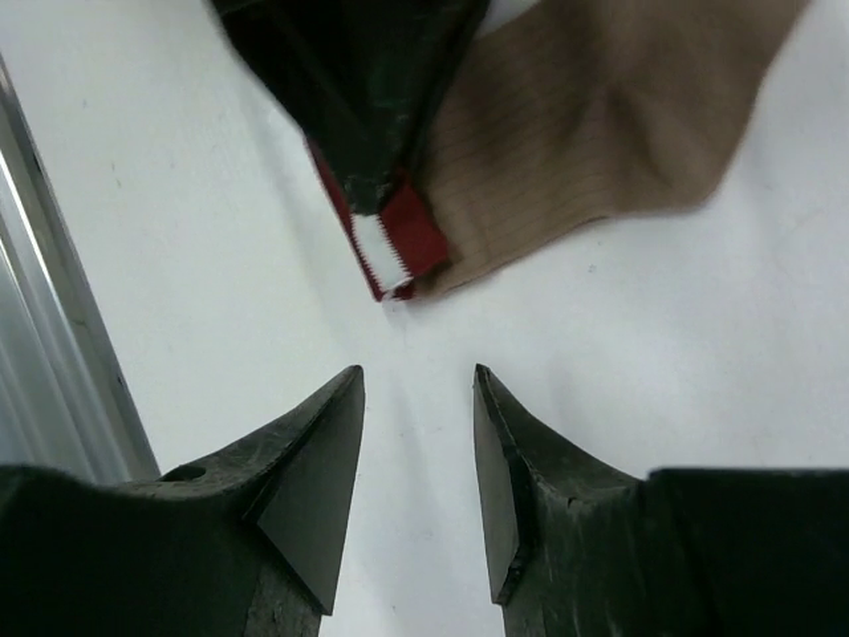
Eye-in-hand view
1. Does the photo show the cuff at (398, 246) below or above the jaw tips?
above
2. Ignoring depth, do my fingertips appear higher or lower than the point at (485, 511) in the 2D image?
higher
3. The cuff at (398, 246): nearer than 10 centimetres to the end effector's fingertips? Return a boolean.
true
